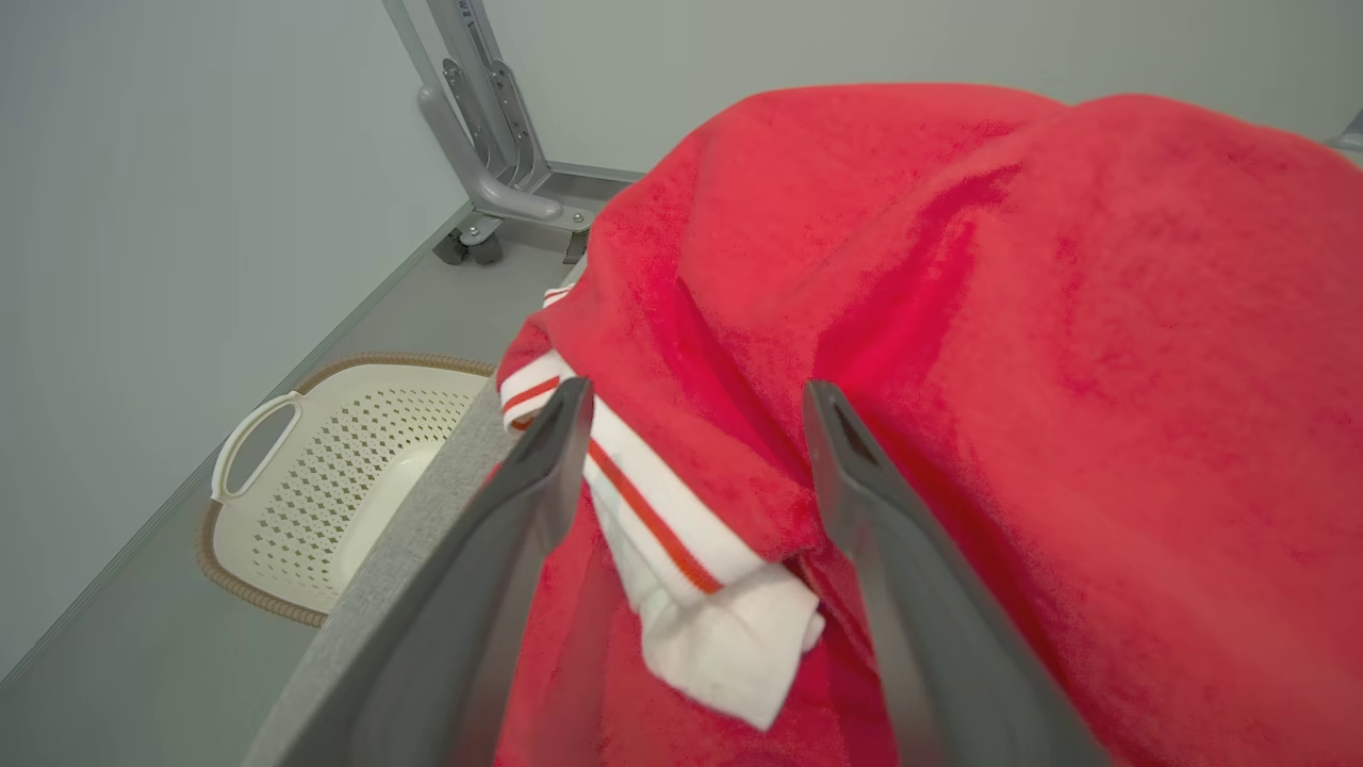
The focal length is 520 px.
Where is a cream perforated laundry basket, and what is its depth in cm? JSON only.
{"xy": [318, 479], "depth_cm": 53.7}
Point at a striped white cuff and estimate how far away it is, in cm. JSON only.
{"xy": [682, 554], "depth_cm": 10.2}
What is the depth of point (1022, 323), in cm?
11.4
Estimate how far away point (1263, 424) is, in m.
0.103
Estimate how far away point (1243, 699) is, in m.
0.065
